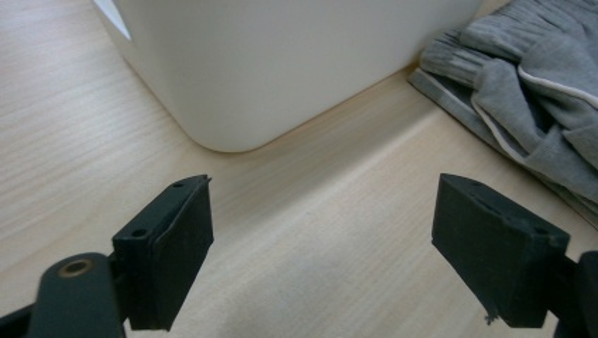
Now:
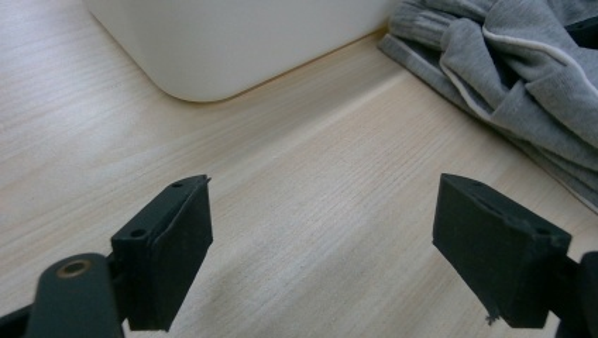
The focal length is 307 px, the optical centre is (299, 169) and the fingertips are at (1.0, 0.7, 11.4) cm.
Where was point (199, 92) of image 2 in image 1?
[229, 141]
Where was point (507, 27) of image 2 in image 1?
[544, 69]
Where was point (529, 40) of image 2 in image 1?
[568, 86]
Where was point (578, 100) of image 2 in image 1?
out of view
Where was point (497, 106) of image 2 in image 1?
[531, 151]
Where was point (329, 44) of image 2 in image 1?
[362, 84]
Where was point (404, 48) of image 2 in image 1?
[435, 84]
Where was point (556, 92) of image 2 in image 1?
[595, 143]
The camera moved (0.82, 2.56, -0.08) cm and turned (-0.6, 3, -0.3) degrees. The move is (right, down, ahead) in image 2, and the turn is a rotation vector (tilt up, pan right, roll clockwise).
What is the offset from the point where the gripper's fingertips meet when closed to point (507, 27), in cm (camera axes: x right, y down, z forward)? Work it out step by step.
Same point in image 1: (544, 69)
Lens distortion: small
Corrected for the turn = (544, 69) rotated by (0.6, -3, 0.3) degrees = (520, 71)
Shift in y = 71 - 27 = 44 px
Pixels from centre = 71 - 169 = -98 px
Depth = (focal length × move down - pixels from centre × move ahead) / shift = (307 × 2.56 - (-98) × (-0.08)) / 44 = (785.92 - 7.84) / 44 = 778.08 / 44 = 17.7 cm
Right of the camera ≈ 12.1 cm
Down from the camera ≈ -8.3 cm
Offset = (right, down, depth) - fingertips = (12.1, -8.3, 17.7) - (1.0, 0.7, 11.4) = (11.1, -9.0, 6.3) cm
Is that point where the fingertips would close? no
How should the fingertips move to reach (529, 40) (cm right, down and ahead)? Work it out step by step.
Same point in image 1: (568, 86)
Lens distortion: small
Corrected for the turn = (568, 86) rotated by (0.6, -3, 0.3) degrees = (542, 87)
Shift in y = 87 - 40 = 47 px
Pixels from centre = 87 - 169 = -82 px
Depth = (focal length × move down - pixels from centre × move ahead) / shift = (307 × 2.56 - (-82) × (-0.08)) / 47 = (785.92 - 6.56) / 47 = 779.36 / 47 = 16.6 cm
Right of the camera ≈ 12.6 cm
Down from the camera ≈ -7.1 cm
Offset = (right, down, depth) - fingertips = (12.6, -7.1, 16.6) - (1.0, 0.7, 11.4) = (11.6, -7.8, 5.2) cm
Is that point where the fingertips would close? no
